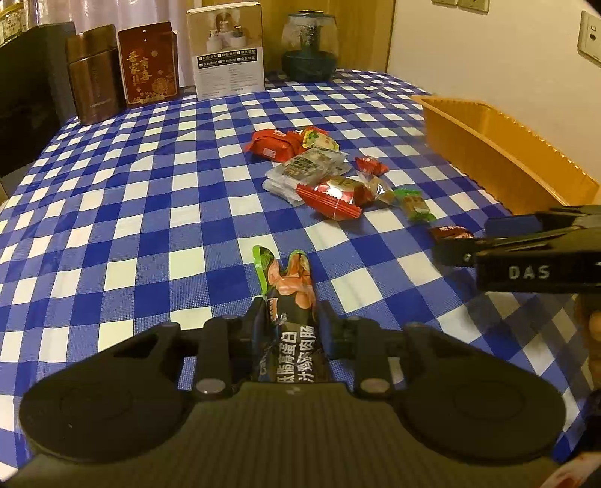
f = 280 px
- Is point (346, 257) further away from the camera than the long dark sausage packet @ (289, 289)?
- yes
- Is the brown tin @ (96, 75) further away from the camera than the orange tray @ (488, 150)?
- yes
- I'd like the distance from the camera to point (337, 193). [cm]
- 20.8 centimeters
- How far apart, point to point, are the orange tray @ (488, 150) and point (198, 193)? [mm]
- 306 millimeters
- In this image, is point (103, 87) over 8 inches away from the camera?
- yes
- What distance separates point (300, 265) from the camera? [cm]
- 16.3 centimeters
